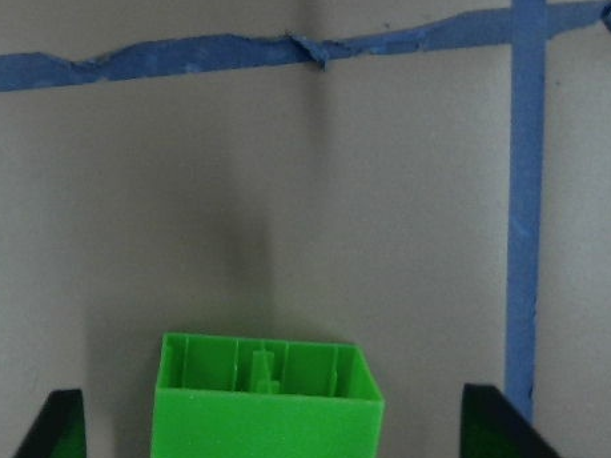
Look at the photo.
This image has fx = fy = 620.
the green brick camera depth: 16.2 centimeters.
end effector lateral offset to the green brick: Left 0.2 centimeters.
